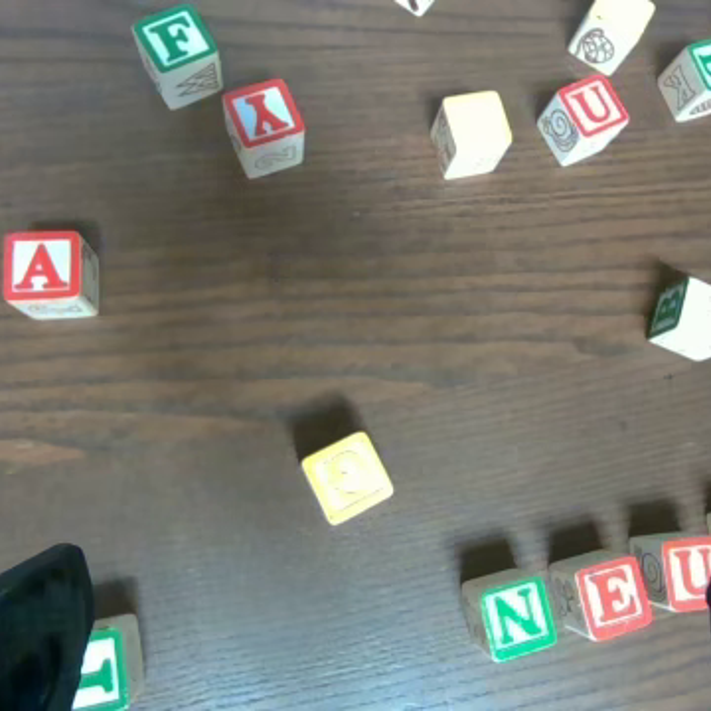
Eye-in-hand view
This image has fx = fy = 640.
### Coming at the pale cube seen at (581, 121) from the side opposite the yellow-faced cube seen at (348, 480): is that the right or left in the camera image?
right

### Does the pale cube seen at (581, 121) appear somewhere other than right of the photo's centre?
no

